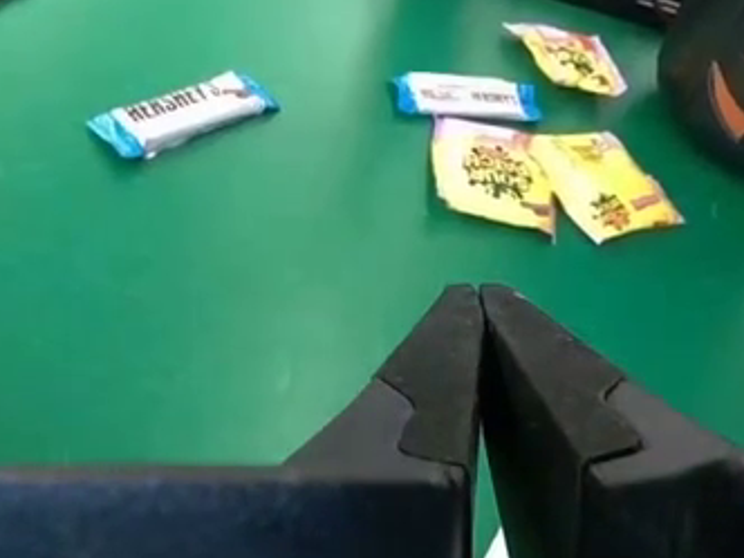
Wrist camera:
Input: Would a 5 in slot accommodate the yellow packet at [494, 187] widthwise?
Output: Yes.
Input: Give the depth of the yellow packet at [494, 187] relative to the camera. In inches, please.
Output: The z-distance from the camera to the yellow packet at [494, 187] is 15.5 in.
